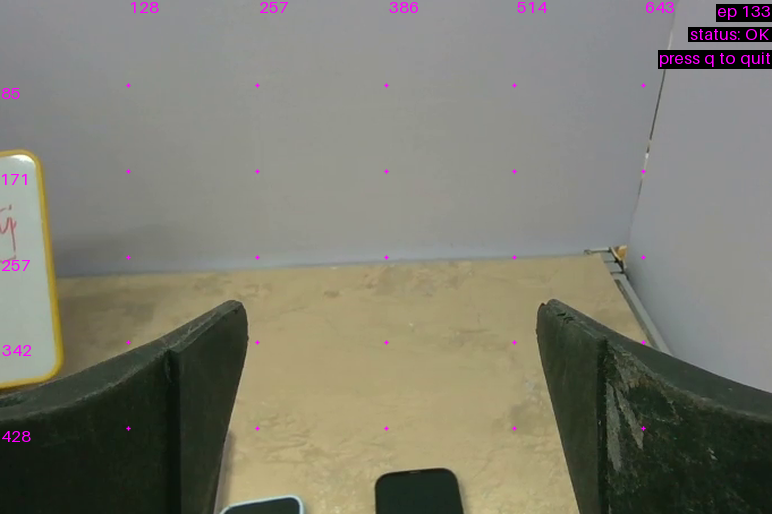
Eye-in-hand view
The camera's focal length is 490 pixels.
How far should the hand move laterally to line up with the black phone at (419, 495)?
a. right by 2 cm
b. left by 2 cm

a.

